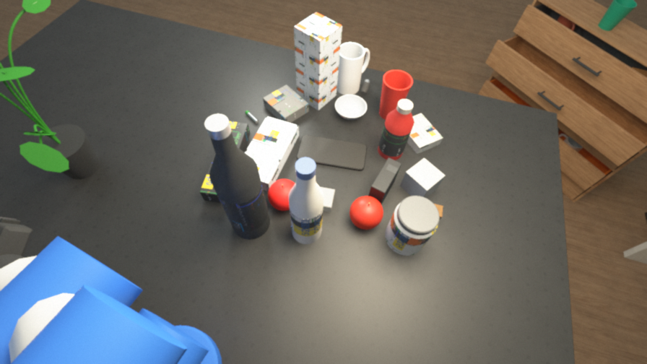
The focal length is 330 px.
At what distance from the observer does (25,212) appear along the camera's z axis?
2.226 ft

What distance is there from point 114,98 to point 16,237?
53.6cm

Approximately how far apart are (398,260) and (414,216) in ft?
0.390

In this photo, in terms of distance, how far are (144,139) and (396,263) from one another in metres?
0.638

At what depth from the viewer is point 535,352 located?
0.573 m

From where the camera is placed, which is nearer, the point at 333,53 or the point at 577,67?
the point at 333,53

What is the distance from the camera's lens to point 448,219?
2.308 feet

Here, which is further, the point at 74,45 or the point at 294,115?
the point at 74,45

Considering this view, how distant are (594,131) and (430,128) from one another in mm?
1036

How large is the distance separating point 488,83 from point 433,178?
1.431 metres

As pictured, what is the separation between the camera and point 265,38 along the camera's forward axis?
7.921 feet

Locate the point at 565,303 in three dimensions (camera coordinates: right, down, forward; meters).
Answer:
(0.450, 0.226, 0.619)

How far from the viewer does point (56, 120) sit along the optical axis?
2.656ft

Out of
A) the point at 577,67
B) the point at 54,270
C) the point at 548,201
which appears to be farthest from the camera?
the point at 577,67

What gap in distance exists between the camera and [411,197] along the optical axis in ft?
1.968

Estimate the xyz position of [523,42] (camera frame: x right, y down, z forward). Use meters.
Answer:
(1.002, -0.698, 1.672)

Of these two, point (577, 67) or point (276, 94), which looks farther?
point (577, 67)

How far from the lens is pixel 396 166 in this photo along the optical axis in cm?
68.2

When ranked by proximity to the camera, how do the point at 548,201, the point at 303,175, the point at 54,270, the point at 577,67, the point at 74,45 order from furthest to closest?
the point at 577,67
the point at 74,45
the point at 548,201
the point at 303,175
the point at 54,270

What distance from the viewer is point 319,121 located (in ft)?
2.743

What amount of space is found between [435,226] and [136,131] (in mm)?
709

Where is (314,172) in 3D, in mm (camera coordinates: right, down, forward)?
(-13, -14, 485)

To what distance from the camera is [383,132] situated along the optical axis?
0.732 meters
